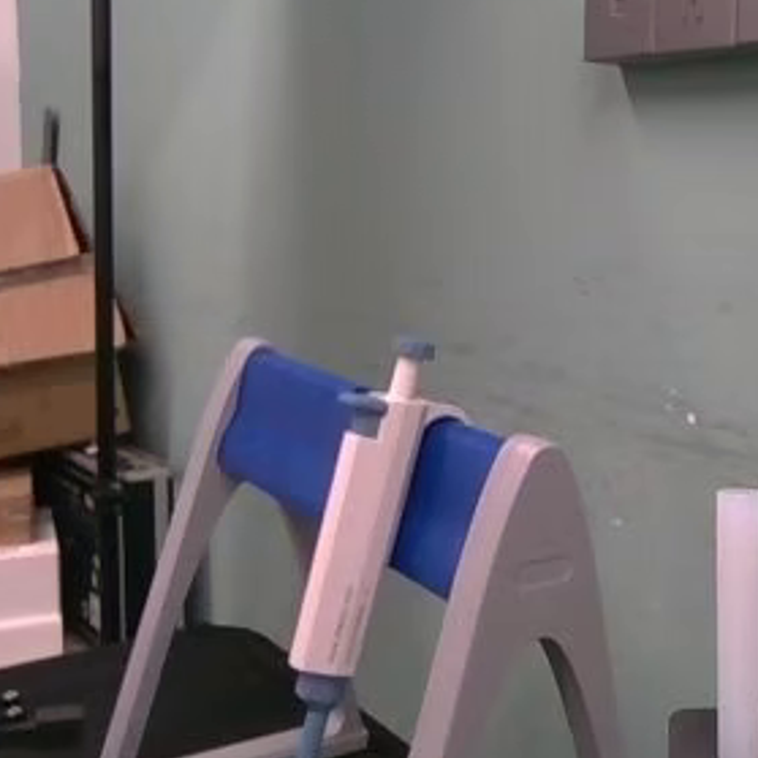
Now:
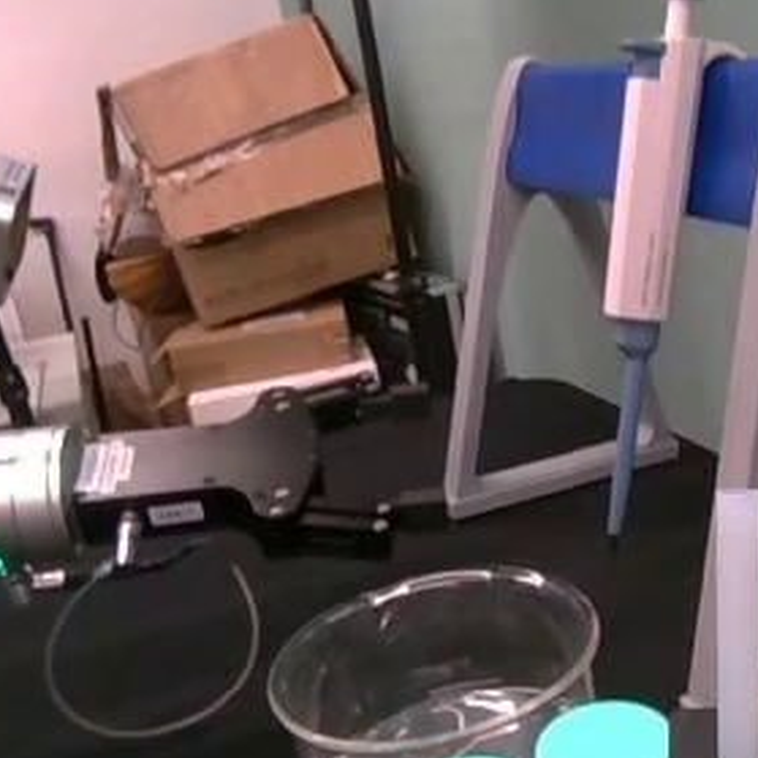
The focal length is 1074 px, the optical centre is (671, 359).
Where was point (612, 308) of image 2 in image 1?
[298, 661]
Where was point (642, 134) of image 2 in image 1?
[352, 491]
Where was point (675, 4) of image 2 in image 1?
[403, 364]
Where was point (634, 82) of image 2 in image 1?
[351, 438]
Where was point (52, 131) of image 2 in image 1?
out of view
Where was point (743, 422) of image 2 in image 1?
out of view
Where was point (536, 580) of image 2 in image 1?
out of view
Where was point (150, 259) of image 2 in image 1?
out of view
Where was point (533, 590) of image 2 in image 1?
out of view
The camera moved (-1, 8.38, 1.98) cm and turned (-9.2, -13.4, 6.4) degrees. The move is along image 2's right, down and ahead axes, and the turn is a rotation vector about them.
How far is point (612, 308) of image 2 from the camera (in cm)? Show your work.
Same point in image 1: (298, 661)
Lens distortion: small
Corrected for the turn = (298, 661) rotated by (9.2, 13.4, -6.4) degrees = (594, 494)
Parallax in y = 494 - 308 = 186 px
Pixels from centre = 494 - 359 = 135 px
Depth = (focal length * move down - pixels from centre * move ahead) / parallax = (1074 * 8.38 - 135 * 1.98) / 186 = (9000.12 - 267.3) / 186 = 8732.82 / 186 = 47.0 cm
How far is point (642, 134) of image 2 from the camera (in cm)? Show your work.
Same point in image 1: (352, 491)
Lens distortion: small
Corrected for the turn = (352, 491) rotated by (9.2, 13.4, -6.4) degrees = (620, 335)
Parallax in y = 335 - 134 = 201 px
Pixels from centre = 335 - 359 = -24 px
Depth = (focal length * move down - pixels from centre * move ahead) / parallax = (1074 * 8.38 - (-24) * 1.98) / 201 = (9000.12 - (-47.52)) / 201 = 9047.64 / 201 = 45.0 cm
